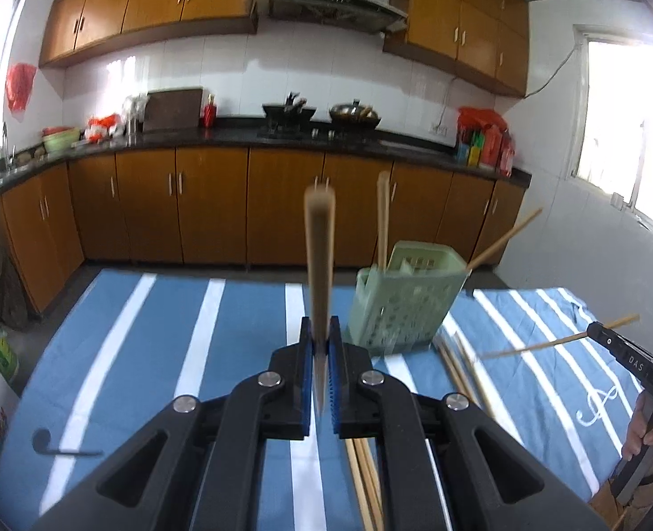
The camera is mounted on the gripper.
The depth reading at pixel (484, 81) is 1.47m.
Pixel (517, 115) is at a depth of 1.55m.
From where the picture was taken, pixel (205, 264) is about 1.57m away.
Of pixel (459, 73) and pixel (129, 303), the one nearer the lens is pixel (129, 303).
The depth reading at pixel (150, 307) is 0.36m.
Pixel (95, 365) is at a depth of 0.24m.
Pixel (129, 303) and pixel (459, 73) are 2.30m apart.
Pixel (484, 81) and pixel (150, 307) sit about 2.36m from each other.
